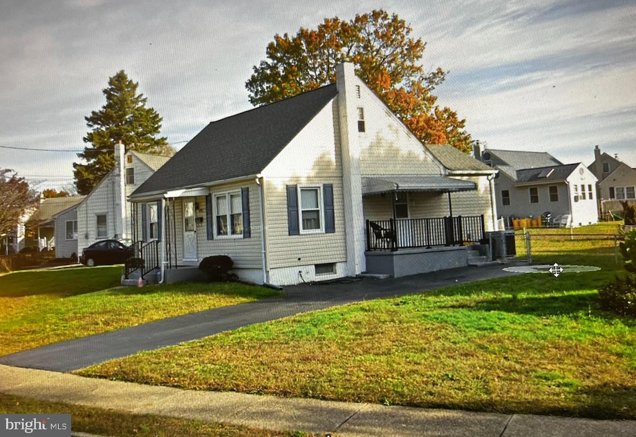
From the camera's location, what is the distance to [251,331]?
373 inches

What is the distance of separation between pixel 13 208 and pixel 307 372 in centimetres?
2222

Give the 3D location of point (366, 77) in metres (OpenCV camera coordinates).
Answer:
(2.67, -7.69, 30.48)

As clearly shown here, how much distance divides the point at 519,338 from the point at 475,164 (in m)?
16.1

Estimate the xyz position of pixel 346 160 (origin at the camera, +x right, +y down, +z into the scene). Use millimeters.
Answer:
(882, -1813, 17406)

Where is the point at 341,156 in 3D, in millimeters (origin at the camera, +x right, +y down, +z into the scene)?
(753, -1947, 17562)

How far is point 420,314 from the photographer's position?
31.3 ft

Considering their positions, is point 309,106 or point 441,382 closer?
point 441,382

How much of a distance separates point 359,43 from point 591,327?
25890 millimetres

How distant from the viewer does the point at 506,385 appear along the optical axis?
5820 millimetres

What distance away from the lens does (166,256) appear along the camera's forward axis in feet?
64.4

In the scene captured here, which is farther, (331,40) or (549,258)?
(331,40)

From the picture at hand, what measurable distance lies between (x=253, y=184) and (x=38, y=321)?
6.62 meters

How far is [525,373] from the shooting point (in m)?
6.13

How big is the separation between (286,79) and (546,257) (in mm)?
18424

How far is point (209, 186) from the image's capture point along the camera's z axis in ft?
58.5

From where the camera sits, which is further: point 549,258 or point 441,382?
point 549,258

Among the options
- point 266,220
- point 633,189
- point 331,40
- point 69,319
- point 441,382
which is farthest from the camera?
point 633,189

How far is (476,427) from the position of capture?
4879 millimetres

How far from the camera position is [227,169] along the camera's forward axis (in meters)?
17.7

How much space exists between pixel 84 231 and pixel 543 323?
30.8 metres

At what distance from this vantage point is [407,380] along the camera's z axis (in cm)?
617

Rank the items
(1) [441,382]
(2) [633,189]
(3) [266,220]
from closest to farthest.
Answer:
(1) [441,382], (3) [266,220], (2) [633,189]
